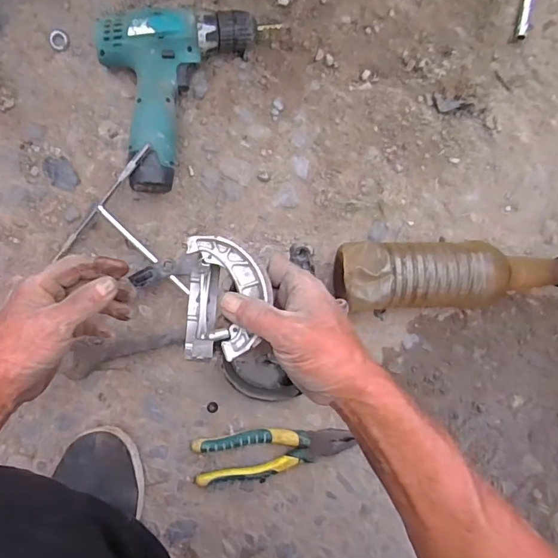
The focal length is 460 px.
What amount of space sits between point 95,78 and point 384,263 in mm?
401

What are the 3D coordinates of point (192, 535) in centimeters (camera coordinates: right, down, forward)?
(-10.1, 29.9, 51.0)

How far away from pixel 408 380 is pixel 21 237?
1.624ft

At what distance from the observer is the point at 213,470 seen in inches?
20.17

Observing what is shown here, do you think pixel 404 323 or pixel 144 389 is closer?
pixel 144 389

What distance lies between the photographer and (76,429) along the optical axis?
0.500 meters

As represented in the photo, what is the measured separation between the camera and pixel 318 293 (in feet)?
1.142

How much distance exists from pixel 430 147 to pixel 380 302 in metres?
0.223

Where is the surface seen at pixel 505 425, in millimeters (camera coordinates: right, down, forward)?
(272, 180, 587)

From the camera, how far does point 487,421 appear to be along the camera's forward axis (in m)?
0.584

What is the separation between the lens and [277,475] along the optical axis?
20.99 inches

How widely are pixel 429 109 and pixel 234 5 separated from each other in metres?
0.273

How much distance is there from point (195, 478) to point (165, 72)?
0.465 metres

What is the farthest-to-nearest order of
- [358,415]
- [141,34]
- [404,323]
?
[404,323] → [141,34] → [358,415]

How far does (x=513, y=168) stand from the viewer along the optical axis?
0.622 metres

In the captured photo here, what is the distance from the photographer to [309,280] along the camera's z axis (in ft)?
1.157

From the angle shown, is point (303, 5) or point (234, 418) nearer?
point (234, 418)

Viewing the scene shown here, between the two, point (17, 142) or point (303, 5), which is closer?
point (17, 142)

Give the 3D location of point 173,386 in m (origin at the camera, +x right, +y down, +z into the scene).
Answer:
(-0.124, 0.126, 0.521)

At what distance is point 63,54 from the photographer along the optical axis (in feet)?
1.760

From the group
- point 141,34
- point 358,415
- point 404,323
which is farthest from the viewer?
point 404,323

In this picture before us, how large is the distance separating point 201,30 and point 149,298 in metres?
0.307

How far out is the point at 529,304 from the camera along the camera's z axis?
0.603m
